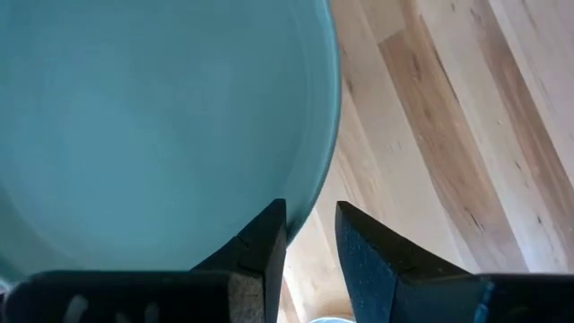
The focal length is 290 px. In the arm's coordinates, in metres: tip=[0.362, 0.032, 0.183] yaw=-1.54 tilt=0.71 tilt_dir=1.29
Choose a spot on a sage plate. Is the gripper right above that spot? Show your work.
Sage plate: at (170, 101)
Spot straight below the gripper: (438, 159)
Error right in the image ≈ -0.081 m
Error up in the image ≈ 0.045 m
Image right, in the arm's axes = (cos(yaw), sin(yaw)) = (cos(-1.54), sin(-1.54)) = (0.031, -1.000)
Image up, in the arm's axes = (-sin(yaw), cos(yaw)) = (1.000, 0.031)
Move = error right × image right + error up × image up = -0.081 × (0.031, -1.000) + 0.045 × (1.000, 0.031) = (0.042, 0.082) m
Goal = tip + move = (0.362, 0.032) + (0.042, 0.082) = (0.404, 0.114) m
Length of the move = √(0.042² + 0.082²) = 0.092 m
Lined up (within 0.02 m)? 0.092 ≥ 0.02, so no
